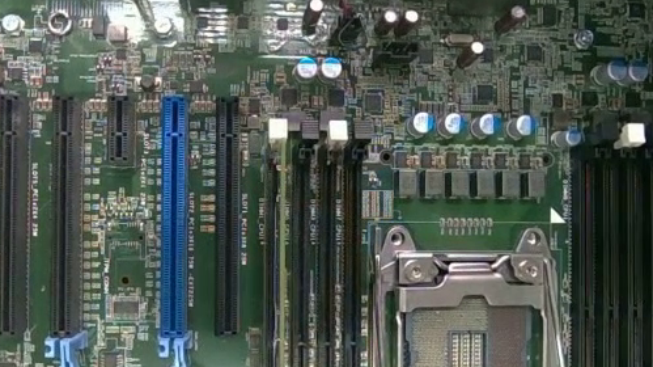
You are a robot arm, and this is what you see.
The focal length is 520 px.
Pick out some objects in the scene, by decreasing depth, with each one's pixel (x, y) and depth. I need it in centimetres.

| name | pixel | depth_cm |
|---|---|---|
| black expansion slot | [228, 152] | 19.8 |
| blue expansion slot | [174, 211] | 19.7 |
| black expansion slot | [67, 177] | 19.7 |
| black expansion slot | [121, 109] | 19.2 |

